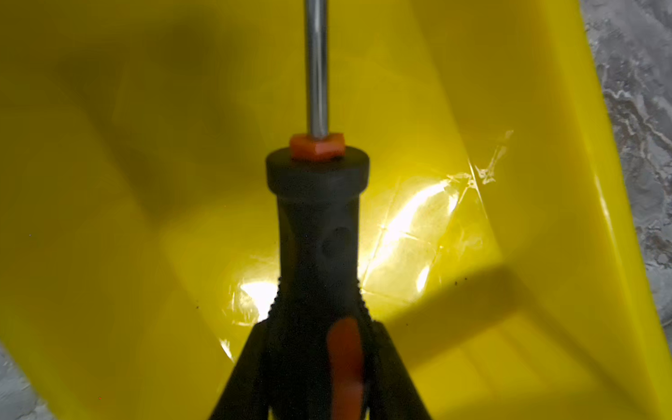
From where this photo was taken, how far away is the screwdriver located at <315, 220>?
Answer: 6.9 cm.
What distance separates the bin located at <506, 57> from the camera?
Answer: 9.8 cm.
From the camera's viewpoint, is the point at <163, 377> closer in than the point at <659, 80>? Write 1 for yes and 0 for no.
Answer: 1
